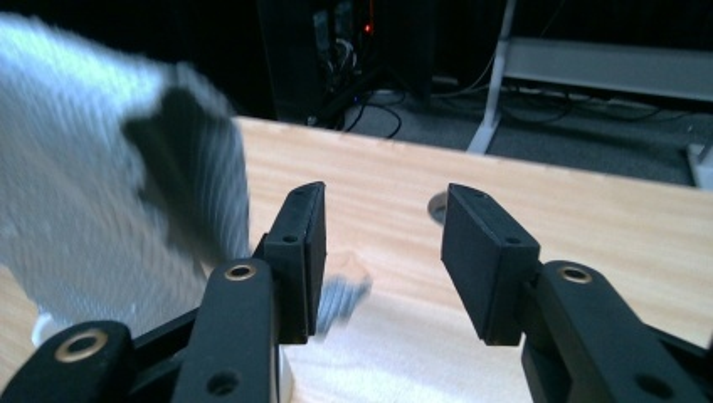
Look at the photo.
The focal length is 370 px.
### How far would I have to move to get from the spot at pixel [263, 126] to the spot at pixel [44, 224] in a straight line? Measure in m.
0.33 m

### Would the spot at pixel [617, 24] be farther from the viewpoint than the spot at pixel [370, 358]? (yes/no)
Yes

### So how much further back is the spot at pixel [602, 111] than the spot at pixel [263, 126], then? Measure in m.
1.12 m

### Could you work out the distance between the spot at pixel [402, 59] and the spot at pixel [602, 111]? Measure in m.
0.89 m

